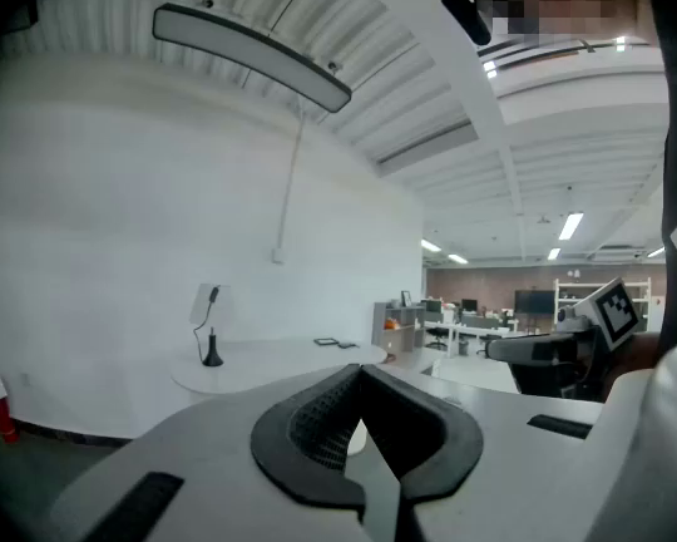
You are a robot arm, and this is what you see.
(1) please estimate depth for the point at [440, 345]
Roughly is fine. Tell me briefly.
Solution: 4.1 m.
(2) please estimate depth for the black stand located at [211, 353]
Roughly is fine. Tell me briefly.
Solution: 0.8 m.
(3) please estimate depth for the point at [283, 291]
Roughly is fine. Tell me briefly.
Solution: 1.3 m.
(4) please estimate depth for the point at [415, 343]
Roughly is fine. Tell me briefly.
Solution: 2.3 m.
